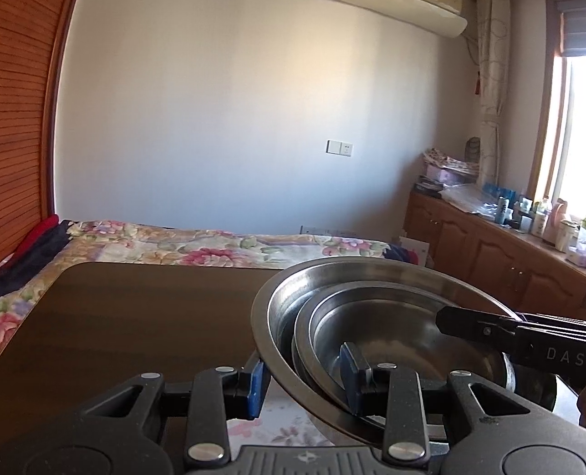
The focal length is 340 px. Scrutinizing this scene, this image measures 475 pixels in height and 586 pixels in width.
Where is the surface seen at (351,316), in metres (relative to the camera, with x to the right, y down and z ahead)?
(0.036, 0.048, 0.203)

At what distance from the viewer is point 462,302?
0.218 metres

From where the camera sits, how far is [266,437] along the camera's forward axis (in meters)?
0.228

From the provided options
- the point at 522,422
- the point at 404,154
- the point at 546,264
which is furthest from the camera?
the point at 404,154

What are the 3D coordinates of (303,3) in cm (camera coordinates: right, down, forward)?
(4.9, -152.6, 181.5)

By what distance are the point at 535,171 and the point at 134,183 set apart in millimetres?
2442

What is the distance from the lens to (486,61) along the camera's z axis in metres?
1.787

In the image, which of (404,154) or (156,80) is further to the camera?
(404,154)

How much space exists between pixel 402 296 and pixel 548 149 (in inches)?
79.73

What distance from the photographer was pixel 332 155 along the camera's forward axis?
7.100 feet

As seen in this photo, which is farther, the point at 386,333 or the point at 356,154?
the point at 356,154

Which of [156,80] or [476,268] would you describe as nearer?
[476,268]

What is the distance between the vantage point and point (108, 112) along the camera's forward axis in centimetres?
180.8

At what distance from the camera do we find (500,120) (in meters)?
1.837

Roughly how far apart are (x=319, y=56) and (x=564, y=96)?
5.076 feet

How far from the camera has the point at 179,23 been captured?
1724 millimetres

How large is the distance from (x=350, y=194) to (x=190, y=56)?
139.0 cm

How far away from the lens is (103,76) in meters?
1.723

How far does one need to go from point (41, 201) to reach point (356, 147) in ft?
6.014

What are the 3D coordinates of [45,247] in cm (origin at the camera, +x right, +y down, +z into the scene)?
(-83.6, 0.8, 92.8)

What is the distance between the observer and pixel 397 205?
2345 mm

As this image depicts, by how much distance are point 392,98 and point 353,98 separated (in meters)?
0.277

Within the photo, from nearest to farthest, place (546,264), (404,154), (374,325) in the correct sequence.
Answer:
(374,325)
(546,264)
(404,154)
